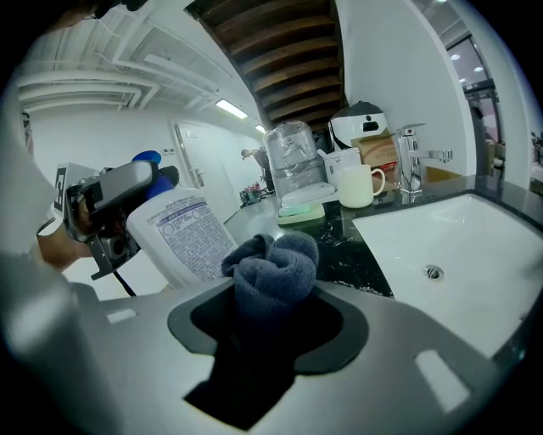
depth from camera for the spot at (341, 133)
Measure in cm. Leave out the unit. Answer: 98
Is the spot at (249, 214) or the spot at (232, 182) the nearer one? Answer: spot at (249, 214)
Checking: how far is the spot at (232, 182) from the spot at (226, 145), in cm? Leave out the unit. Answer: 94
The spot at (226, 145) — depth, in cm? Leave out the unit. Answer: 280
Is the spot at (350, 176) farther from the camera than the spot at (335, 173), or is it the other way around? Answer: spot at (335, 173)
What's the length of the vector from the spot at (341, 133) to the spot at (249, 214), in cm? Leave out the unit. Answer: 191
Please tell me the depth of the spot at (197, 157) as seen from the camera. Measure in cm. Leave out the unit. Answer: 195
